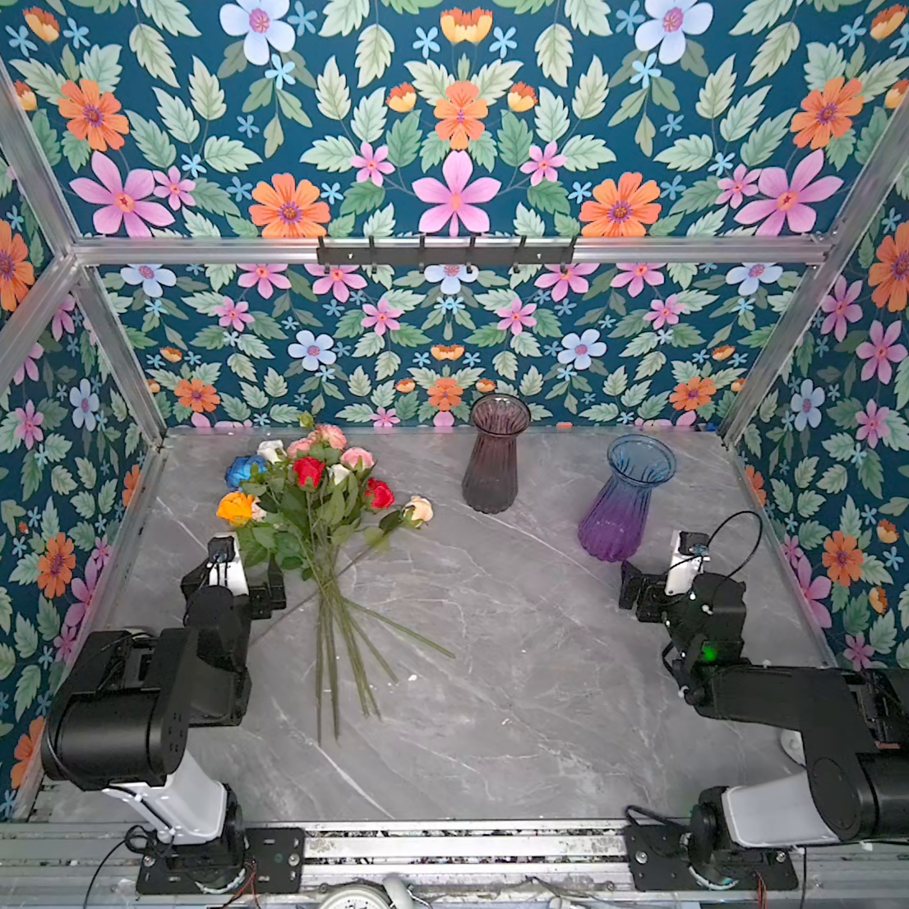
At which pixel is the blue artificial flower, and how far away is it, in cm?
(238, 473), 103.7 cm
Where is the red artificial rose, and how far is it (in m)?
(306, 468), 1.044 m
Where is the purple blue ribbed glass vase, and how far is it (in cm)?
(613, 527), 96.7 cm
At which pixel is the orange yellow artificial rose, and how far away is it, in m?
(237, 508), 1.049 m
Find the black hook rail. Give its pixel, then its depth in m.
(523, 254), 0.919 m
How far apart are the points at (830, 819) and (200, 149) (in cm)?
102.6
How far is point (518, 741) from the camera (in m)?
0.85
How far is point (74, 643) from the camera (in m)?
0.99
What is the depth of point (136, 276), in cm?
99.3
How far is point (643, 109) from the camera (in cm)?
80.3
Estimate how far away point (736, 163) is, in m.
0.86
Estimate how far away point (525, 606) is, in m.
0.98
